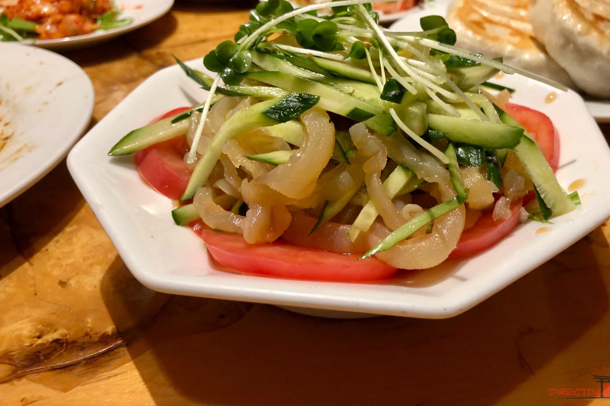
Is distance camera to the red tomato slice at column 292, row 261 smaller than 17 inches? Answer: yes
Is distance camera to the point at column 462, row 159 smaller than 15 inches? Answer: yes
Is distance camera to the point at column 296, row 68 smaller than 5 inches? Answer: no
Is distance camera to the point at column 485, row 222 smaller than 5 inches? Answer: no
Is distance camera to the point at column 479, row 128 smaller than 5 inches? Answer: no
